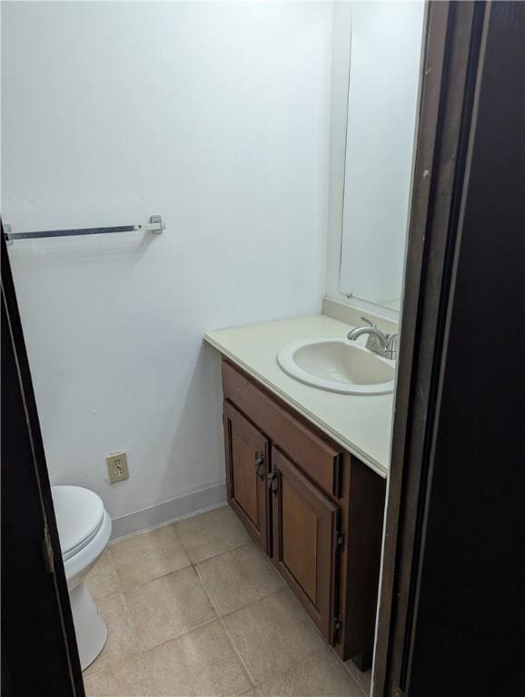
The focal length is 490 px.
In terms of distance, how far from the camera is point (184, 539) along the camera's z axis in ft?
6.38

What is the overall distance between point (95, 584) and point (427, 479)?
1.44m

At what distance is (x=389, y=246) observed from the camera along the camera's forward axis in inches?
68.7

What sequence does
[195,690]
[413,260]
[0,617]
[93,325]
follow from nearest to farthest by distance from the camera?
[0,617], [413,260], [195,690], [93,325]

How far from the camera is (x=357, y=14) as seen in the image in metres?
1.67

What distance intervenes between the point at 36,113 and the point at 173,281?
0.65 meters

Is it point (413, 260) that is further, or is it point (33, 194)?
point (33, 194)

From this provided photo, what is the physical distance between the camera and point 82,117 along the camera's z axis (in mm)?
1479

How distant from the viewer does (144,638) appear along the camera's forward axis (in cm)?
152

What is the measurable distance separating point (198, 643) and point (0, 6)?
1.90m

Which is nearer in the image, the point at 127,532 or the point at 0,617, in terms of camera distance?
the point at 0,617

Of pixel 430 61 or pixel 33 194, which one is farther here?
pixel 33 194

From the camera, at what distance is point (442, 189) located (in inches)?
24.9

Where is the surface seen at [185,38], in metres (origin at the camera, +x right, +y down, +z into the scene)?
(-0.24, -0.99, 1.55)

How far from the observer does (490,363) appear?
0.72 metres

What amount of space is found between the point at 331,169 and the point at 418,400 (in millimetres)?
1417

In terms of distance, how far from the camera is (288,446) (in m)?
1.40

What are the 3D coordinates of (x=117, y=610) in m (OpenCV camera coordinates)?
(-0.48, 0.87, 1.63)

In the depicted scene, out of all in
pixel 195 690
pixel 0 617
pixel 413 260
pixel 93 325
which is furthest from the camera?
pixel 93 325

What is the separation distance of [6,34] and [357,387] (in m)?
1.37

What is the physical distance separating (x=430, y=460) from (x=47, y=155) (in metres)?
1.37

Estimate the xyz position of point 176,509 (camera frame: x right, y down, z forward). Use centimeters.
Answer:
(-36, 67, 204)

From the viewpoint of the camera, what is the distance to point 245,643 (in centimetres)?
150
